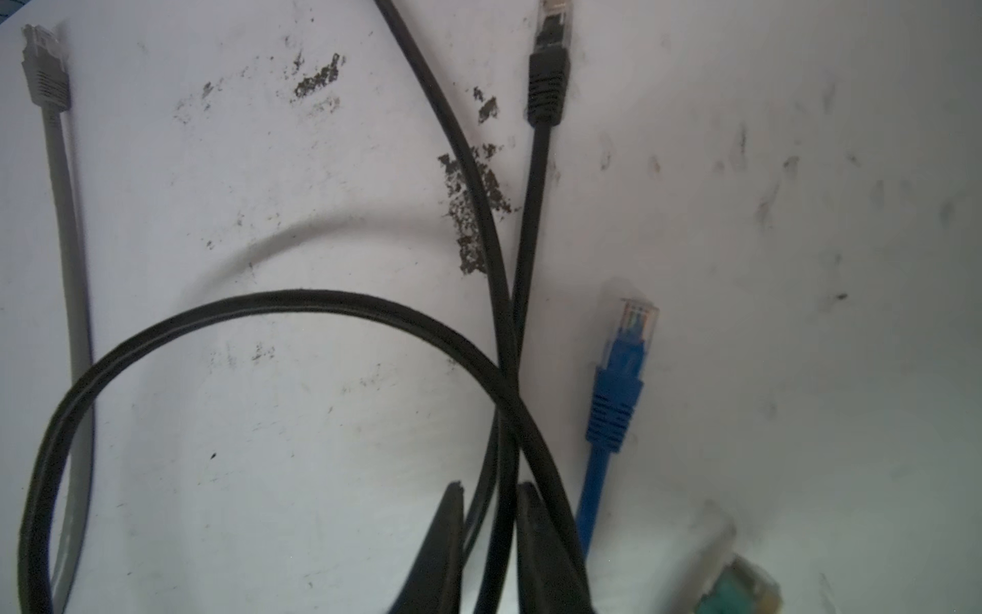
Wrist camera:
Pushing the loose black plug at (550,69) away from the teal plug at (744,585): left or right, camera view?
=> Left.
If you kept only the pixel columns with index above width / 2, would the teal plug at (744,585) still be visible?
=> Yes.
